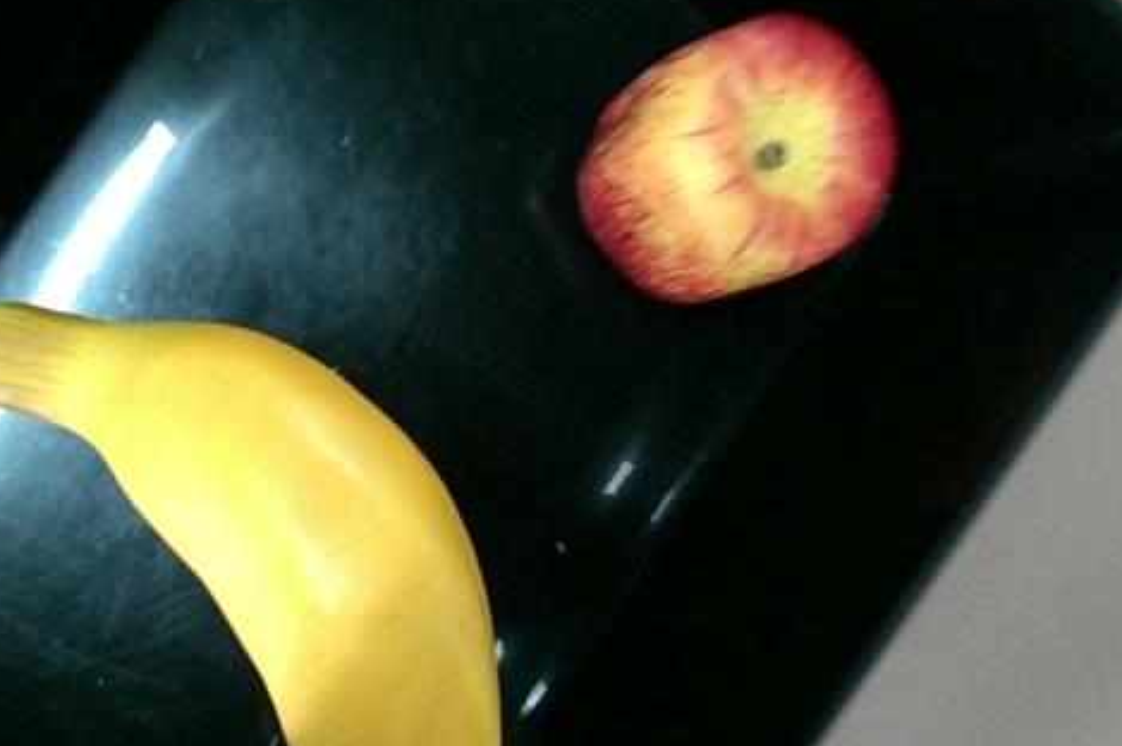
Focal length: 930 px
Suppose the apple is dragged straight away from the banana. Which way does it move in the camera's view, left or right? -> right
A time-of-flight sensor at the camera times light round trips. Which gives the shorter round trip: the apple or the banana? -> the banana
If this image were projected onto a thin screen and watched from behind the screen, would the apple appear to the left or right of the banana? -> left
